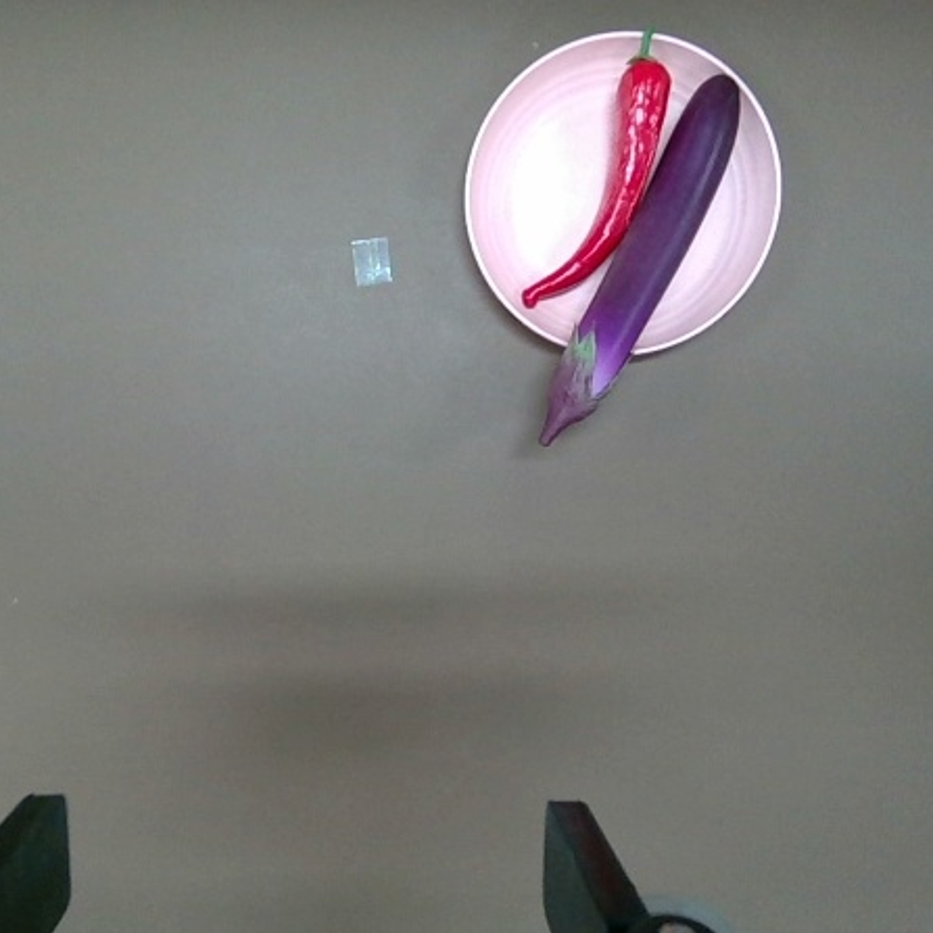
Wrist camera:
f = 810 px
At full length, the eggplant measures close to 24.2 centimeters.
Measured across, the eggplant comes to 3.7 centimeters.
As the crow flies, the pink plate at [543, 151] to the curved shiny red chili pepper at [643, 84] is 6.9 centimeters.
From the viewpoint of this photo, the curved shiny red chili pepper is 49.5 centimeters away.
